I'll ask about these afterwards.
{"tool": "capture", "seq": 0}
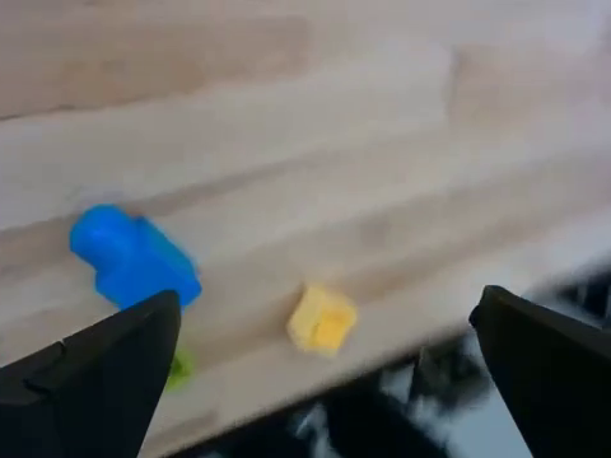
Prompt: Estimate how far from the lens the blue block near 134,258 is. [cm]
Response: 17.7 cm

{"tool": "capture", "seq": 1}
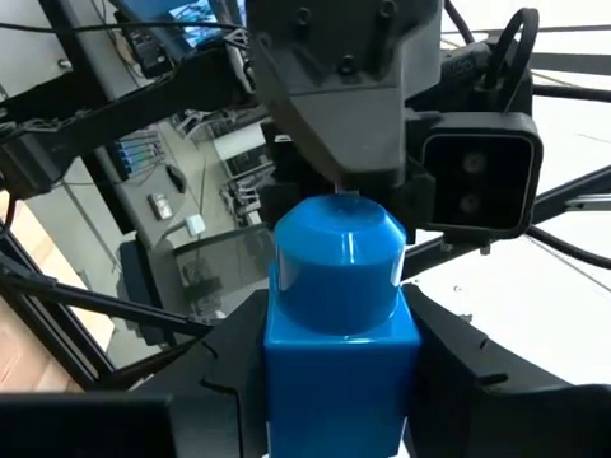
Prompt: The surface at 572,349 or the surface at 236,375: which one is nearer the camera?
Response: the surface at 236,375

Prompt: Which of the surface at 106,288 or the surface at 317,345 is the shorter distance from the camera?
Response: the surface at 317,345

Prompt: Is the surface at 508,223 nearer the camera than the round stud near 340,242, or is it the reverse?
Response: the round stud near 340,242

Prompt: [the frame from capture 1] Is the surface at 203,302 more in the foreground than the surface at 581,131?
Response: yes

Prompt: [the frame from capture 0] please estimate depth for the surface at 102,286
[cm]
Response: 17.8 cm

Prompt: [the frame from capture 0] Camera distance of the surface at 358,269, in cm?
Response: 28.4 cm

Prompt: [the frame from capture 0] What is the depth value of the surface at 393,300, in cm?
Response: 31.4 cm

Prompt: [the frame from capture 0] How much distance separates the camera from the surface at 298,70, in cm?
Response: 20.6 cm

